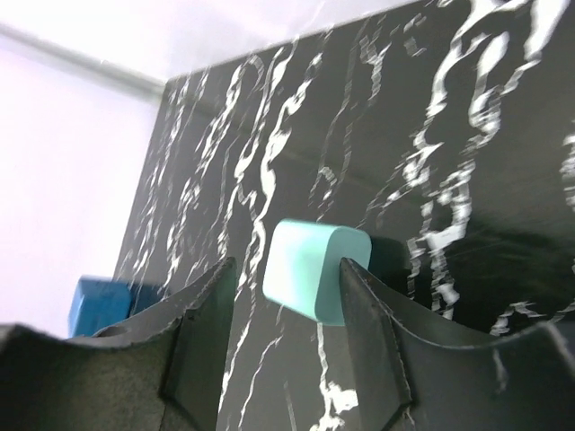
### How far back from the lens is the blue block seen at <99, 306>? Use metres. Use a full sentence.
The blue block seen at <99, 306> appears at a camera distance of 0.426 m.

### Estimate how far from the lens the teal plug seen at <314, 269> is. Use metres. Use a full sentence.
Looking through the camera, the teal plug seen at <314, 269> is about 0.152 m away.

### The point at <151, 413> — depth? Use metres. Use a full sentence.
The distance from the camera to the point at <151, 413> is 0.065 m.

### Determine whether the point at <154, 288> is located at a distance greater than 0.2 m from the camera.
Yes

